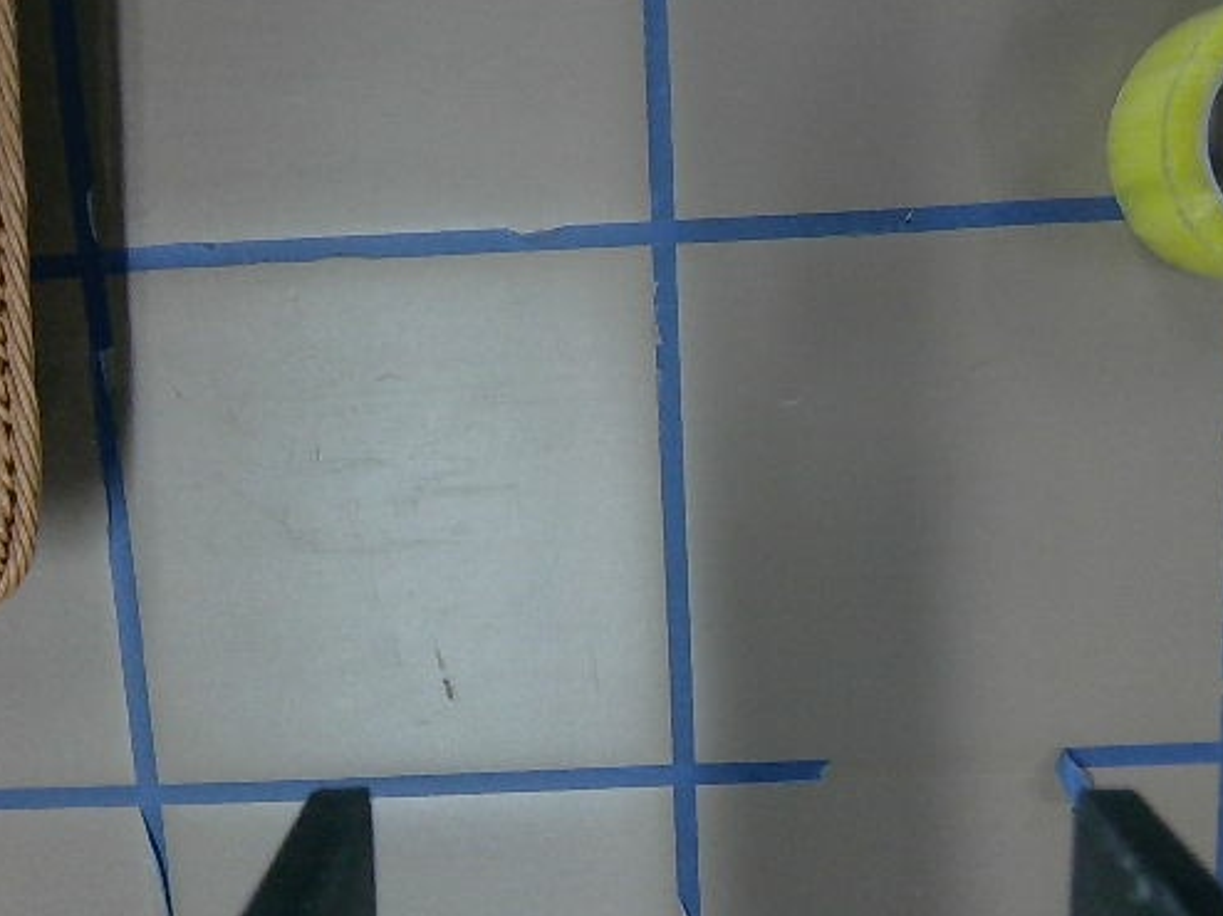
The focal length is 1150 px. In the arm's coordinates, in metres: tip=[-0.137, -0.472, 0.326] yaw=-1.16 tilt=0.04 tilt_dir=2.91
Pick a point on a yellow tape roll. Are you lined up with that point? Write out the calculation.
Yellow tape roll: pixel (1177, 209)
Where the gripper would land: (671, 436)
Gap right in the image ≈ 0.187 m
Gap up in the image ≈ 0.092 m
Image right, in the arm's axes = (cos(yaw), sin(yaw)) = (cos(-1.16), sin(-1.16)) = (0.399, -0.917)
Image up, in the arm's axes = (-sin(yaw), cos(yaw)) = (0.917, 0.399)
Move = gap right × image right + gap up × image up = 0.187 × (0.399, -0.917) + 0.092 × (0.917, 0.399) = (0.159, -0.135) m
New position = tip + move = (-0.137, -0.472) + (0.159, -0.135) = (0.022, -0.607) m
Distance to move = √(0.159² + (-0.135)²) = 0.209 m
Lined up (within 0.02 m)? 0.209 ≥ 0.02, so no
